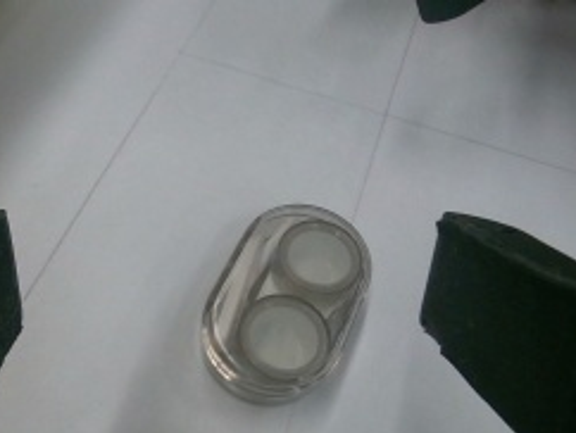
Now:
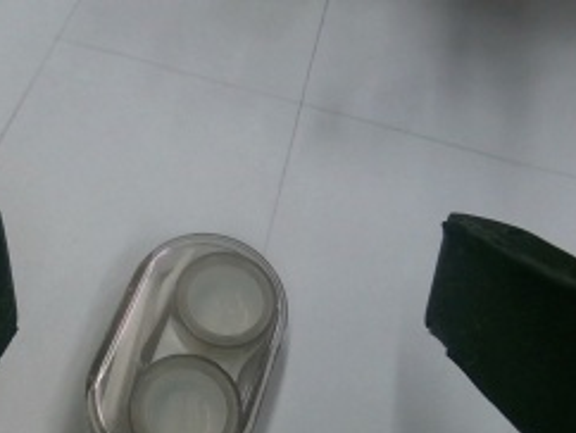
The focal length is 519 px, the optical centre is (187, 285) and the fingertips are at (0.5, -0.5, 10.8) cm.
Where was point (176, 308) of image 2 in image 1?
[278, 261]
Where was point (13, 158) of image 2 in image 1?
[143, 142]
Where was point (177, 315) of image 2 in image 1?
[278, 266]
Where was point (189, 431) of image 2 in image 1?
[286, 353]
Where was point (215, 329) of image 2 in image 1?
[310, 278]
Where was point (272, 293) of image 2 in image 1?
[358, 256]
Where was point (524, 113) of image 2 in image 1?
out of view
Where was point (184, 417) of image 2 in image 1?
[283, 342]
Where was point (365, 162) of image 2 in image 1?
[442, 165]
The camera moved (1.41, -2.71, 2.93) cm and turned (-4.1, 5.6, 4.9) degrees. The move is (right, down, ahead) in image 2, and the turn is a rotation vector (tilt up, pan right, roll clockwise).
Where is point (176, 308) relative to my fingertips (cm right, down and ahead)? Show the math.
Match in image 1: (278, 261)
Lens distortion: small
Without the rotation = (278, 261) rotated by (4.1, -5.6, -4.9) degrees = (223, 219)
Shift in y = 219 − 308 = -89 px
Pixels from centre = 219 − 285 = -66 px
Depth = (focal length × move down − pixels from centre × move ahead) / shift = (519 × (-2.71) − (-66) × 2.93) / (-89) = (-1406.49 − (-193.38)) / (-89) = -1213.11 / (-89) = 13.6 cm
Right of the camera = (x − centre x) × depth / focal length = (176 − 187) × 13.6 / 519 = -0.3 cm
Down from the camera = (y − centre y) × depth / focal length = (308 − 285) × 13.6 / 519 = 0.6 cm
From the fingertips = (right, down, depth) − fingertips = (-0.3, 0.6, 13.6) − (0.5, -0.5, 10.8) = (-0.8, 1.1, 2.8) cm
Between the fingers? no
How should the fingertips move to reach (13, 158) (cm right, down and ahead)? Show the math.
Match in image 1: (143, 142)
Lens distortion: small
Without the rotation = (143, 142) rotated by (4.1, -5.6, -4.9) degrees = (76, 105)
Shift in x = 76 − 13 = 63 px
Pixels from centre = 76 − 187 = -111 px
Depth = (focal length × move right − pixels from centre × move ahead) / shift = (519 × 1.41 − (-111) × 2.93) / 63 = (731.79 − (-325.23)) / 63 = 1057.02 / 63 = 16.8 cm
Right of the camera = (x − centre x) × depth / focal length = (13 − 187) × 16.8 / 519 = -5.6 cm
Down from the camera = (y − centre y) × depth / focal length = (158 − 285) × 16.8 / 519 = -4.1 cm
From the fingertips = (right, down, depth) − fingertips = (-5.6, -4.1, 16.8) − (0.5, -0.5, 10.8) = (-6.1, -3.6, 6.0) cm
Between the fingers? no
